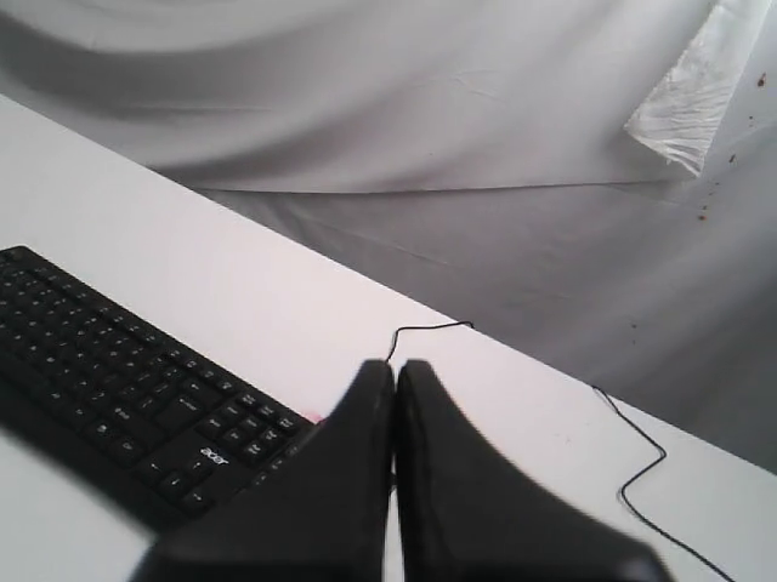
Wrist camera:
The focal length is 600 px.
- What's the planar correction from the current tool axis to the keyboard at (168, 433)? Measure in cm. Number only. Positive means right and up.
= (-15.7, -19.0)
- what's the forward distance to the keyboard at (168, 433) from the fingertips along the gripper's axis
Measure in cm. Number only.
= 26.5
